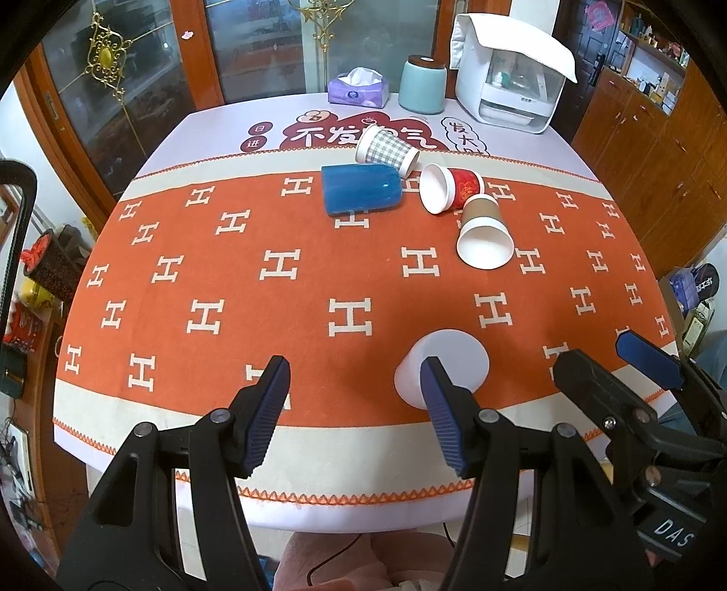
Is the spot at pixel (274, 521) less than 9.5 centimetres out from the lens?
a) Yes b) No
b

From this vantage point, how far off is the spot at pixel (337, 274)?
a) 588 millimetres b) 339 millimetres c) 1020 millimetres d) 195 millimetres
b

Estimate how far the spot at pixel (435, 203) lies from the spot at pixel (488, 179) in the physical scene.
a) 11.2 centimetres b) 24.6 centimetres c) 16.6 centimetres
c

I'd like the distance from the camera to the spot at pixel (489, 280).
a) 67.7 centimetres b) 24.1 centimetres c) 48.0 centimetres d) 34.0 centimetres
d

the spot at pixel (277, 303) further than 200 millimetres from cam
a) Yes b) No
a

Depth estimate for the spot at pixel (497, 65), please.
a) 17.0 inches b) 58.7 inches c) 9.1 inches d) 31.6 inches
a

